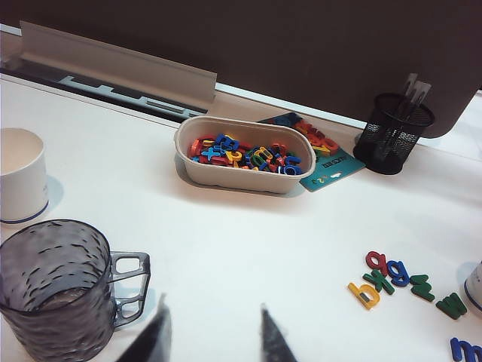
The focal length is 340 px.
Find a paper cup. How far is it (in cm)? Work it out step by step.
Position in the image: (21, 185)
Endpoints: (24, 129), (24, 221)
Apparent size = 221 - 129 = 92 px
Physical size ≈ 9.4 cm
Depth = focal length · physical size / apparent size = 340 · 9.4 / 92 = 34.7 cm
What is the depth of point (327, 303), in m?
0.36
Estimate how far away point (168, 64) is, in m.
0.60
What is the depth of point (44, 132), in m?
0.48
